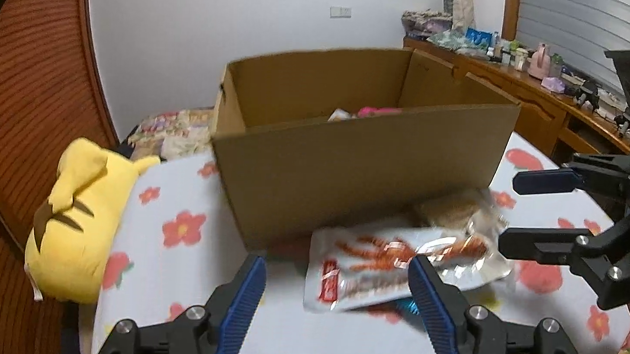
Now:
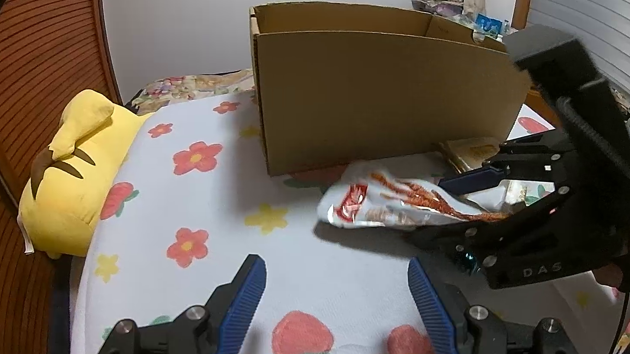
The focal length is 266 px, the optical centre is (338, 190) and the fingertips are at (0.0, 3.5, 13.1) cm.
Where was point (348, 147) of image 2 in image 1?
[318, 220]
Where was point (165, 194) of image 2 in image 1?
[157, 267]
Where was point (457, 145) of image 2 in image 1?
[431, 206]
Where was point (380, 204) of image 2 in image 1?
[353, 277]
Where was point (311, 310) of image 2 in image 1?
out of view
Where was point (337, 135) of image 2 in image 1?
[305, 213]
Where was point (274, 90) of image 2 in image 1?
[238, 186]
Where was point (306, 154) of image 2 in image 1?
[279, 230]
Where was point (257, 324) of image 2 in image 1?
out of view
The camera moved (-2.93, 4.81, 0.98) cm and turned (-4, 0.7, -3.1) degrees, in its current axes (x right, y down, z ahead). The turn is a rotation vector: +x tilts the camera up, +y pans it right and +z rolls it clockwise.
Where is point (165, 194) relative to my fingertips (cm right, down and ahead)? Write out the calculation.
Match in image 1: (157, 267)
Lens distortion: too large to triangulate
Estimated depth ≈ 20.2 cm
Right of the camera ≈ -15.5 cm
Down from the camera ≈ 0.3 cm
From the fingertips = (right, down, depth) - fingertips = (-15.5, 0.3, 20.2) - (0.0, 3.5, 13.1) = (-15.5, -3.2, 7.1) cm
Would closing now pinch that exact spot? no
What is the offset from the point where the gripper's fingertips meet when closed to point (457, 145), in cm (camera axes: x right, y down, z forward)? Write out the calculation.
Match in image 1: (431, 206)
Lens distortion: too large to triangulate
Estimated depth ≈ 24.6 cm
Right of the camera ≈ 12.0 cm
Down from the camera ≈ -4.6 cm
From the fingertips = (right, down, depth) - fingertips = (12.0, -4.6, 24.6) - (0.0, 3.5, 13.1) = (12.0, -8.1, 11.5) cm
Would closing now pinch that exact spot? no
